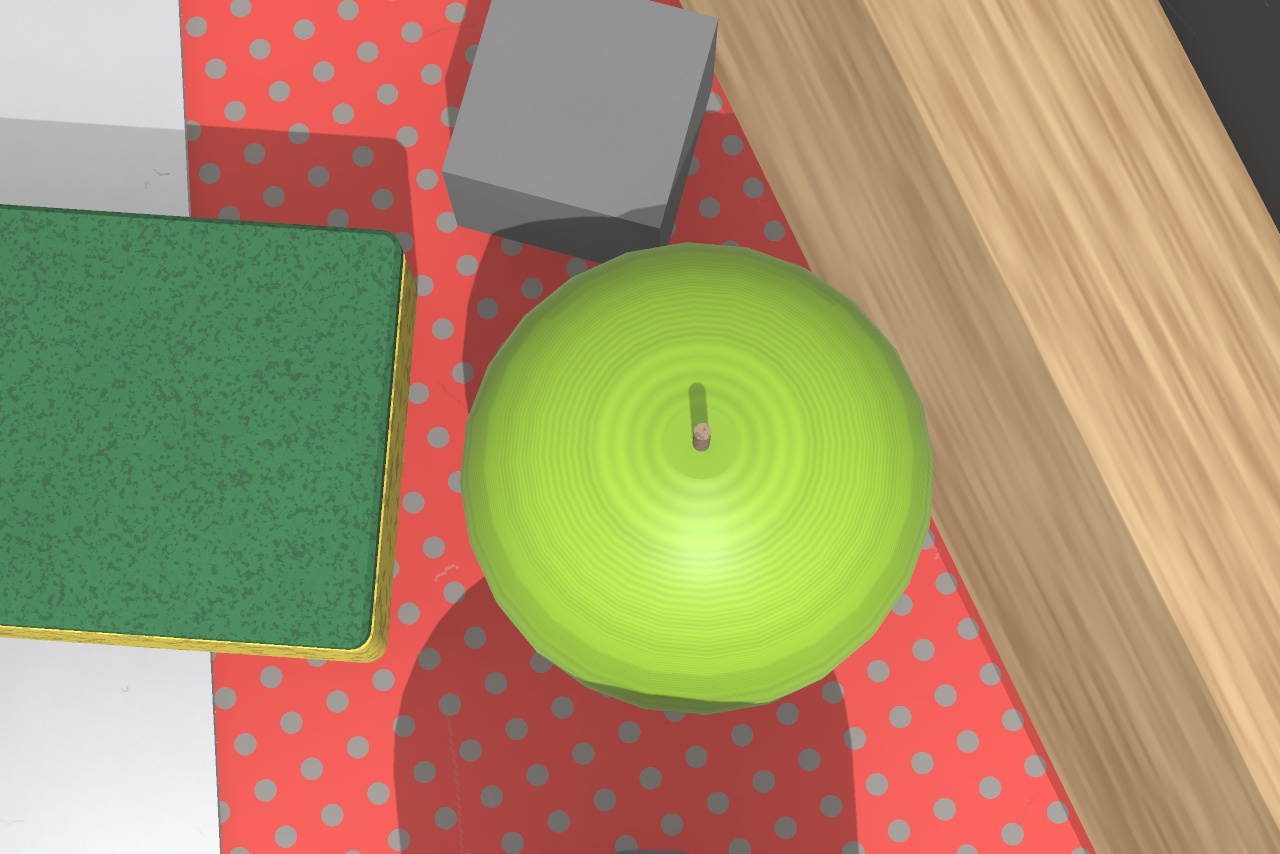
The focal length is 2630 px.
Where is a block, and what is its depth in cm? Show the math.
Position in the image: (581, 123)
Opposite edges: (466, 89), (693, 149)
Span in pixels = √((693 - 466)² + (149 - 89)²) = 235 px
Physical span ≈ 3.9 cm
Distance from the camera = focal length · physical span / span in pixels = 2630 · 3.9 / 235 = 43.6 cm
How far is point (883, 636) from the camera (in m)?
0.447
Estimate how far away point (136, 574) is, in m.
0.413
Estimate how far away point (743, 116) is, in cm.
116.1
